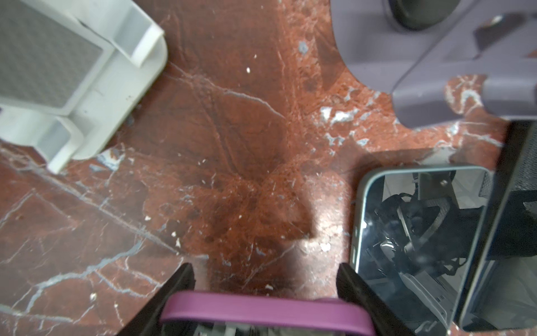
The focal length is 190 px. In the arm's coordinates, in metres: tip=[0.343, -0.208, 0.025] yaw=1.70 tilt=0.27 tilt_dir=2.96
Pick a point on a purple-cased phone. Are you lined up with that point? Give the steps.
Purple-cased phone: at (266, 309)
Where the gripper would land: (263, 253)
Offset right in the picture ≈ -0.003 m
Offset up in the picture ≈ 0.017 m (as if seen from straight overhead; perspective puts the point's pixel below the landing spot)
Picture right, in the arm's axes = (cos(yaw), sin(yaw)) = (cos(1.70), sin(1.70)) = (-0.129, 0.992)
Picture up, in the arm's axes = (-sin(yaw), cos(yaw)) = (-0.992, -0.129)
Move = offset right × picture right + offset up × picture up = -0.003 × (-0.129, 0.992) + 0.017 × (-0.992, -0.129) = (-0.016, -0.005) m
New position = tip + move = (0.343, -0.208) + (-0.016, -0.005) = (0.327, -0.213) m
Length of the move = √((-0.016)² + (-0.005)²) = 0.017 m
Lined up (within 0.02 m)? 0.017 < 0.02, so yes
